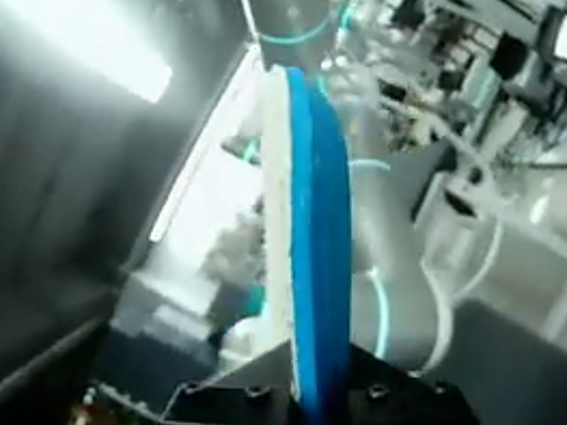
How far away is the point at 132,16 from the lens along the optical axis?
345.3 cm

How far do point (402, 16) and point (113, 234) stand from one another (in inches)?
160.49

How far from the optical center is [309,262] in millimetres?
87

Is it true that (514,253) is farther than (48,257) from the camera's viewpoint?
No

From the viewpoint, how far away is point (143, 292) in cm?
524.2

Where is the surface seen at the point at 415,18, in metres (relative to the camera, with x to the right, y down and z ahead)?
(0.977, -1.456, 3.110)

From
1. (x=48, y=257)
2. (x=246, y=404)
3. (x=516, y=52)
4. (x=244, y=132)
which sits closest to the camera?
(x=246, y=404)

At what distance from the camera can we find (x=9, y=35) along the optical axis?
8.073 feet

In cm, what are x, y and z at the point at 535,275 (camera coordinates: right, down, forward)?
(101.8, 26.9, 164.5)

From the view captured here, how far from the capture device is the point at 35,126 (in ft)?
10.716

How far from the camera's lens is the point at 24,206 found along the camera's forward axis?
3.642 metres

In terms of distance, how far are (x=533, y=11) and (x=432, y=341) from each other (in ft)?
6.387

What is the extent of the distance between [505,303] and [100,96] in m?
3.716

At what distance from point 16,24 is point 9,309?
109.97 inches

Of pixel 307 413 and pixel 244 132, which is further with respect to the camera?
pixel 244 132

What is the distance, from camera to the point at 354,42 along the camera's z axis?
173.6cm

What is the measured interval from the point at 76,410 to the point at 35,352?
2.355ft

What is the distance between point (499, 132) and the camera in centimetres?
262.4

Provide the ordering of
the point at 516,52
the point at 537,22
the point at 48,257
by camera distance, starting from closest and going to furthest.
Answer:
the point at 537,22 → the point at 516,52 → the point at 48,257

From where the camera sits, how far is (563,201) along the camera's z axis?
1660 mm

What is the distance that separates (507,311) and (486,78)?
174.6 cm

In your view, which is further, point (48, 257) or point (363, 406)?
point (48, 257)

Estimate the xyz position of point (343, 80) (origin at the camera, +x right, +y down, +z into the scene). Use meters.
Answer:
(0.074, -0.164, 0.549)
